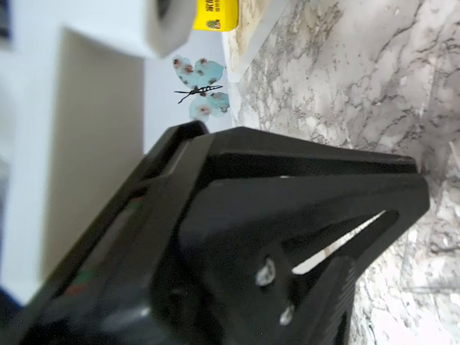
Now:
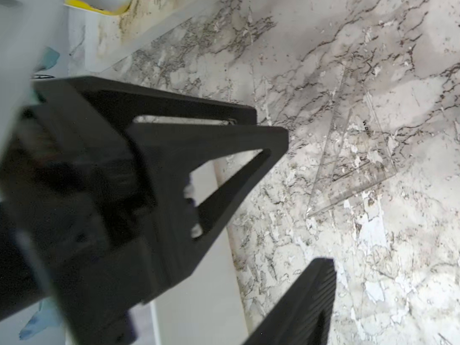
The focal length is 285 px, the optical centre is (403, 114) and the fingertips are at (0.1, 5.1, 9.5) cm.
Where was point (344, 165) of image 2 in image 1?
[446, 234]
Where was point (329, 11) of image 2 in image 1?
out of view
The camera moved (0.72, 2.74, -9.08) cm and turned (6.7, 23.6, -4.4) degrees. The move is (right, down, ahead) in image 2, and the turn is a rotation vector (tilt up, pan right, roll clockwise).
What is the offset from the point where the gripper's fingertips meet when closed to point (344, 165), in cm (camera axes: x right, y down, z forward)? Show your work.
Match in image 1: (446, 234)
Lens distortion: small
Without the rotation = (446, 234) rotated by (-6.7, -23.6, 4.4) degrees = (314, 279)
Disparity in y = 279 - 165 = 114 px
Pixels from centre = 279 - 114 = 165 px
Depth = (focal length * move down - pixels from centre * move ahead) / disparity = (285 * 2.74 - 165 * (-9.08)) / 114 = (780.9 - (-1498.2)) / 114 = 2279.1 / 114 = 20.0 cm
Right of the camera ≈ -4.2 cm
Down from the camera ≈ 3.3 cm
Offset = (right, down, depth) - fingertips = (-4.2, 3.3, 20.0) - (0.1, 5.1, 9.5) = (-4.3, -1.8, 10.5) cm
Is that point where the fingertips would close? no
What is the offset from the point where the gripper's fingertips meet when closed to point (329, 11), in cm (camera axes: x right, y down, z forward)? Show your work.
Match in image 1: out of view, so can't triangulate
Depth by eye ≈ 21.5 cm
Right of the camera ≈ -5.6 cm
Down from the camera ≈ -7.3 cm
Offset = (right, down, depth) - fingertips = (-5.6, -7.3, 21.5) - (0.1, 5.1, 9.5) = (-5.7, -12.4, 12.0) cm
Is that point where the fingertips would close? no
